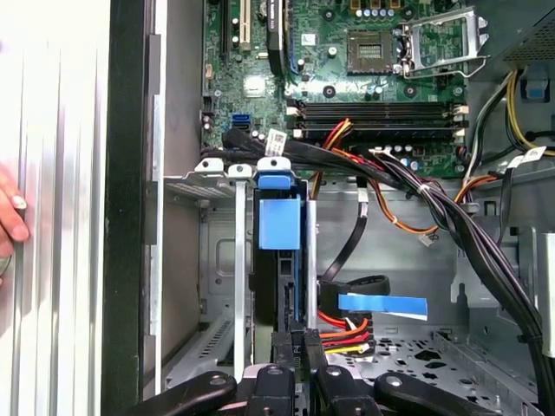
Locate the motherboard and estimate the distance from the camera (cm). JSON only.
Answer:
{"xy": [347, 51], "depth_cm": 32.1}

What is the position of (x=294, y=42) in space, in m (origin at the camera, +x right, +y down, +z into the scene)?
(0.018, -0.160, 0.324)

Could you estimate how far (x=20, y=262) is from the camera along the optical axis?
1.145 ft

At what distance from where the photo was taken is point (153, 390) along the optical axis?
0.560ft

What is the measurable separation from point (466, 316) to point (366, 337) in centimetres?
19.0

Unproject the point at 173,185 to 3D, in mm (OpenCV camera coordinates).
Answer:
(-67, -17, 226)

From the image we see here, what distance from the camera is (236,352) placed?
0.181 m

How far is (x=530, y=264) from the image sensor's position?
234 millimetres

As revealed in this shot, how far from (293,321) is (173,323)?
0.107m

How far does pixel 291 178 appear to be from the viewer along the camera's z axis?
0.182 m

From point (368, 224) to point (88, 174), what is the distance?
0.285m

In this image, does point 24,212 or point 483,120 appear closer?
point 483,120

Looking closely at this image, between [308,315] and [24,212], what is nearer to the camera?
[308,315]

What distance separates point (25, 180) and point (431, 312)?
16.85 inches

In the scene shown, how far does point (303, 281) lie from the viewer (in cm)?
19.1

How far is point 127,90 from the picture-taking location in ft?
0.554

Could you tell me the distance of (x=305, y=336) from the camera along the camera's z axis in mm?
149

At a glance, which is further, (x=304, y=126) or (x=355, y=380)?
(x=304, y=126)
